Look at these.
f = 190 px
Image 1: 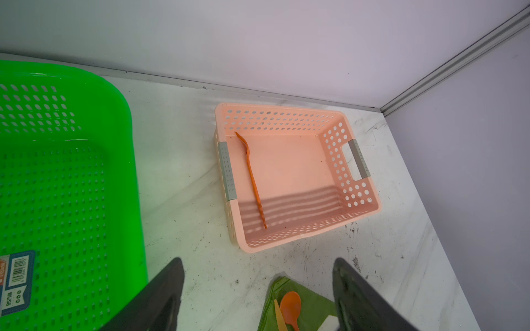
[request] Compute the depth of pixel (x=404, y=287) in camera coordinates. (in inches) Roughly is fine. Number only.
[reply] 17
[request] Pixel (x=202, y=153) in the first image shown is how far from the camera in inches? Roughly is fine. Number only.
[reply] 13
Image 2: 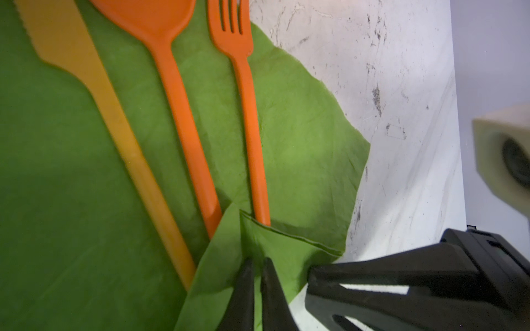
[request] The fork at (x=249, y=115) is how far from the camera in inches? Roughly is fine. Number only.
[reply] 4
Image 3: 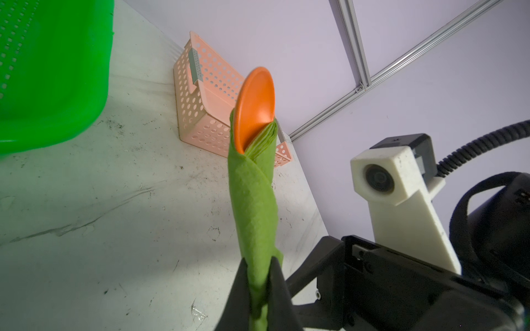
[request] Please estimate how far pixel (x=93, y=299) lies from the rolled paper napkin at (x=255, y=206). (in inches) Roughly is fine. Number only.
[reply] 7
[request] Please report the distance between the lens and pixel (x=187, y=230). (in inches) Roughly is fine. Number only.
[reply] 10
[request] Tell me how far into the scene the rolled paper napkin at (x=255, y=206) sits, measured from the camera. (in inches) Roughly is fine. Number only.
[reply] 3
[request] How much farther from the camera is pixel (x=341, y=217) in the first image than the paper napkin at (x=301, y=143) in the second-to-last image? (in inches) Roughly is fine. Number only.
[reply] 9
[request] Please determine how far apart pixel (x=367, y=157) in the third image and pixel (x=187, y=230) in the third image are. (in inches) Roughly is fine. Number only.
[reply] 9
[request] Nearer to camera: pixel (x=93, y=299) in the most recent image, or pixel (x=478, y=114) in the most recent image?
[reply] pixel (x=93, y=299) in the most recent image
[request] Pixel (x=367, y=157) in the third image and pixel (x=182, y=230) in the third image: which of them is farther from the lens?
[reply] pixel (x=182, y=230) in the third image
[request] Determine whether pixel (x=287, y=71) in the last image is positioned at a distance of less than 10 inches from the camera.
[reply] No.
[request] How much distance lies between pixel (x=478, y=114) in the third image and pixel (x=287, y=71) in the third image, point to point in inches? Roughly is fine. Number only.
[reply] 24
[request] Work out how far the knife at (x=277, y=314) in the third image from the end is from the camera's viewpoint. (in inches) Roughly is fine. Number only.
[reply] 11
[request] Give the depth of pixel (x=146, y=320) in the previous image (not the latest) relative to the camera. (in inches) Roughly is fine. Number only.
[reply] 3
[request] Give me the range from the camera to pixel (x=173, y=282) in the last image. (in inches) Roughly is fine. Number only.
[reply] 8
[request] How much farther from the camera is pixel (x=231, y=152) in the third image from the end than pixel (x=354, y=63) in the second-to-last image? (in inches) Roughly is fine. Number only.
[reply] 8
